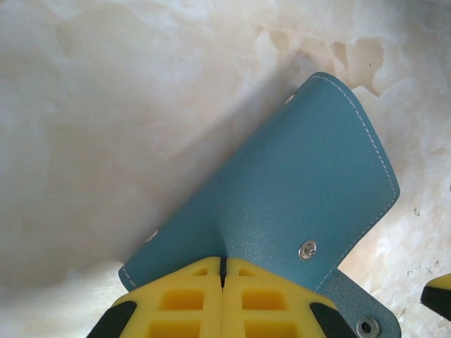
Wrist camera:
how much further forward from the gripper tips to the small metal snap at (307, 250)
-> 1.5cm
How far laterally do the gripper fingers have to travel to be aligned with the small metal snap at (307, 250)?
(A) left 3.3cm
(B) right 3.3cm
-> (B)
